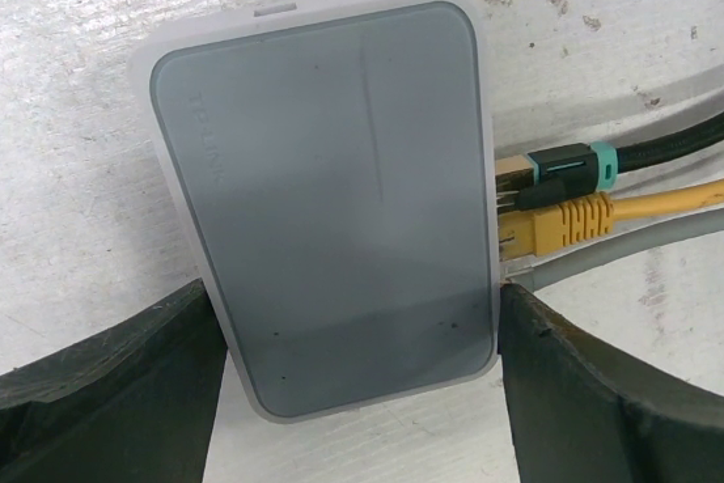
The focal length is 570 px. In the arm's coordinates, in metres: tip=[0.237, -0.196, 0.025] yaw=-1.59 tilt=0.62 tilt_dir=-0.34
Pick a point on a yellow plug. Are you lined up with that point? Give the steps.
Yellow plug: pixel (550, 228)
Where the gripper would land if lowered vertically: (359, 292)
Offset right in the image ≈ 0.047 m
Offset up in the image ≈ 0.018 m
Image right, in the arm's axes = (cos(yaw), sin(yaw)) = (cos(-1.59), sin(-1.59)) = (-0.019, -1.000)
Image up, in the arm's axes = (-sin(yaw), cos(yaw)) = (1.000, -0.019)
Move = offset right · image right + offset up · image up = 0.047 · (-0.019, -1.000) + 0.018 · (1.000, -0.019) = (0.017, -0.047) m
Goal = tip + move = (0.237, -0.196) + (0.017, -0.047) = (0.254, -0.243) m
Length of the move = √(0.017² + (-0.047)²) = 0.050 m
Lined up (within 0.02 m)? 0.050 ≥ 0.02, so no
